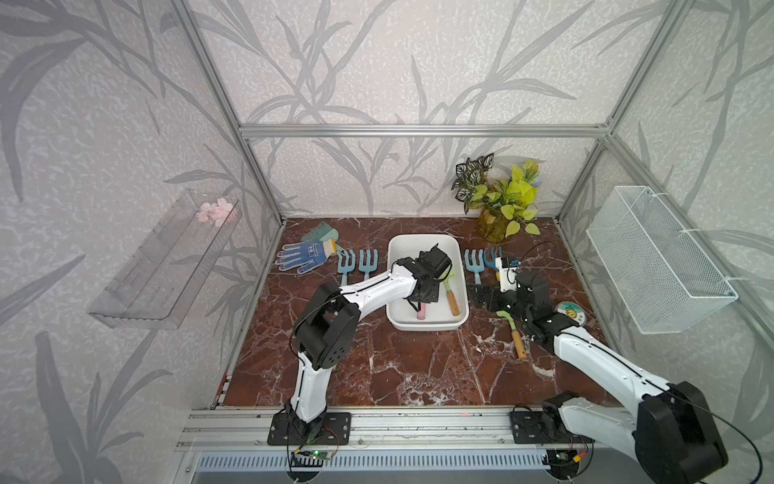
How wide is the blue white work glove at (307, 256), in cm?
12.4
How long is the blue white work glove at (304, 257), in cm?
21.1
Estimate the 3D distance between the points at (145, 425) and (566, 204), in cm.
144.3
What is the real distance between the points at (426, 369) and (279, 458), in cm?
41.7
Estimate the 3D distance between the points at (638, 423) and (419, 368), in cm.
52.6
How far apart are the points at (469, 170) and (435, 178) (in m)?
0.137
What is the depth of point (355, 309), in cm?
50.7
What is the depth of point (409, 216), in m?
1.248
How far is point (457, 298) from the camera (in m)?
0.983
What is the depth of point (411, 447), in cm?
72.8
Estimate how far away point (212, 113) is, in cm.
86.1
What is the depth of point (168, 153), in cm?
70.8
